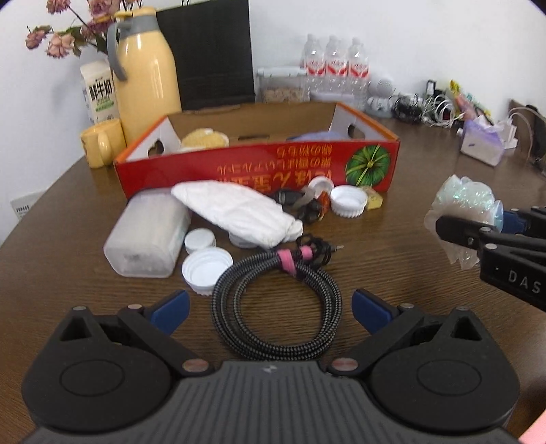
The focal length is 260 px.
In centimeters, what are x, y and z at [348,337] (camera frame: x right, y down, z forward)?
(5.3, 7.5, 15.8)

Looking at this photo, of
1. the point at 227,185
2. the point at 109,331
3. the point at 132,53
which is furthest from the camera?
the point at 132,53

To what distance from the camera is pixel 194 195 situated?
0.222m

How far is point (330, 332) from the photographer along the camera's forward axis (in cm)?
15.0

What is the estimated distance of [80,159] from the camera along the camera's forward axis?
1.616 ft

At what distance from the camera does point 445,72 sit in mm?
592

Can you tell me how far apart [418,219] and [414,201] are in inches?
1.57

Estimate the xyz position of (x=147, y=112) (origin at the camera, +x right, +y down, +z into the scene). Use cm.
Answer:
(-24.6, -22.9, 42.6)

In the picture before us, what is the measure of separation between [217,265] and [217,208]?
52 mm

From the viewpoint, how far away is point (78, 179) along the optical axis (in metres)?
0.397

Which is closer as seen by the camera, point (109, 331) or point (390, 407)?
point (390, 407)

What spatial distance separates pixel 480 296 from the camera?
0.167m

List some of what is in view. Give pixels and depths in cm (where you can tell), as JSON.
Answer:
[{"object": "red box", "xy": [259, 164], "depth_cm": 25.9}, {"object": "coiled cable", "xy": [275, 301]}]

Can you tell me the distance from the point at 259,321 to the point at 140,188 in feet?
0.651

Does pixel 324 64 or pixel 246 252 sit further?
pixel 324 64

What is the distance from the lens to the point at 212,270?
191 millimetres

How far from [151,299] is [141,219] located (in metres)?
0.071

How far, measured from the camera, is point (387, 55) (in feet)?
1.903
